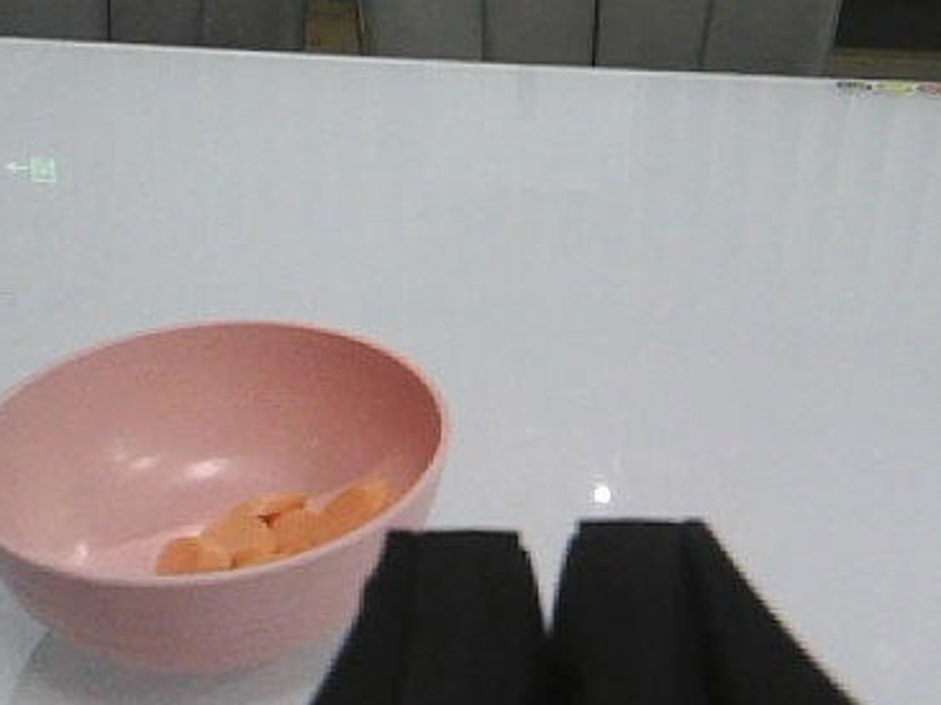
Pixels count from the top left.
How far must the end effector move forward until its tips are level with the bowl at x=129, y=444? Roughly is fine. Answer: 23 centimetres
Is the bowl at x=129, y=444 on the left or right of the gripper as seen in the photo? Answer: Left
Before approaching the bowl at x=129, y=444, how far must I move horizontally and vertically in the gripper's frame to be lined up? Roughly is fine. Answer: Left 12 centimetres; down 11 centimetres
